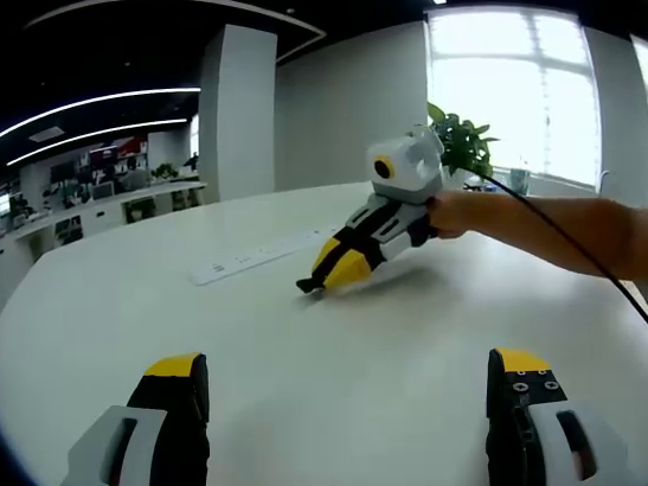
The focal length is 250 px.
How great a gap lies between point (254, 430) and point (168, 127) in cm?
658.9

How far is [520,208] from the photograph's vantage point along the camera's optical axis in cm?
20.9

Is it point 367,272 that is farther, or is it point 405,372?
point 367,272

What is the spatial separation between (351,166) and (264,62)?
1657 mm

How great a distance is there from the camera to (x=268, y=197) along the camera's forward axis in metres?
0.93

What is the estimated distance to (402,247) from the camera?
25.2cm

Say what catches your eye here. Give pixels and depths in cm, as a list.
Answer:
- potted plant [459, 141]: 74.8 cm

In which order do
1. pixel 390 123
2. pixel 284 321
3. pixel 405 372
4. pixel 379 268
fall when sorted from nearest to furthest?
pixel 405 372, pixel 284 321, pixel 379 268, pixel 390 123

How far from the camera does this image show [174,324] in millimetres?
211

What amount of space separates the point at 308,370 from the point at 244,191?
2.71m

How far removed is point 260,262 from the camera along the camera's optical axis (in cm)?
35.3

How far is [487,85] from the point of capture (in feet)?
5.32

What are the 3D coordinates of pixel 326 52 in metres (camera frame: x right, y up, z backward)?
(-0.019, 2.486, -2.608)

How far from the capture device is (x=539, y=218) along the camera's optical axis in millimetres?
193

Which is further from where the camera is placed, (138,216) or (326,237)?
(138,216)

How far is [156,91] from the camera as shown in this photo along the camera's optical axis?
3.25m

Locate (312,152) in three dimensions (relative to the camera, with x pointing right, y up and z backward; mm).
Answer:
(-171, 1218, -3240)

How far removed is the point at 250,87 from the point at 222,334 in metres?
2.84
